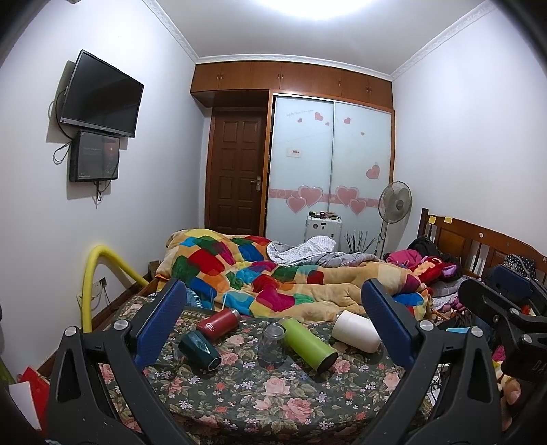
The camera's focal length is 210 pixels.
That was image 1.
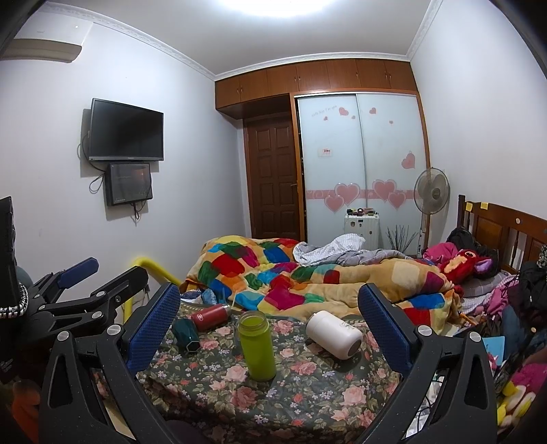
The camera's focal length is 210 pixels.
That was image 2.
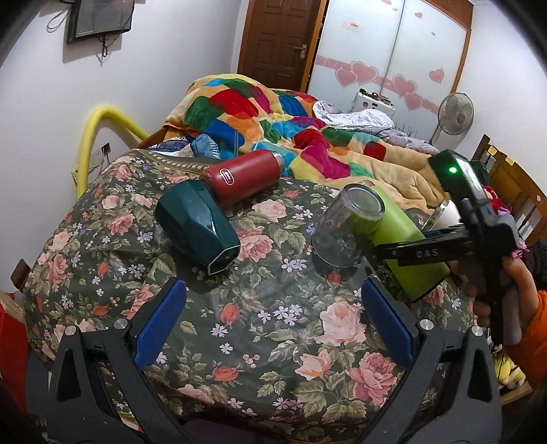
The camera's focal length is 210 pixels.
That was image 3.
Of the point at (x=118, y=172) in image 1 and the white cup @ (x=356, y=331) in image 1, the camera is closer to the white cup @ (x=356, y=331) in image 1.
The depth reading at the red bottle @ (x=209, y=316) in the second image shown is 23.1 inches.
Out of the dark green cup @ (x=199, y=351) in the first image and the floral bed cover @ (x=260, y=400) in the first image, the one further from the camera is the dark green cup.
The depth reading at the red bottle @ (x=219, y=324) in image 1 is 19.0 inches.
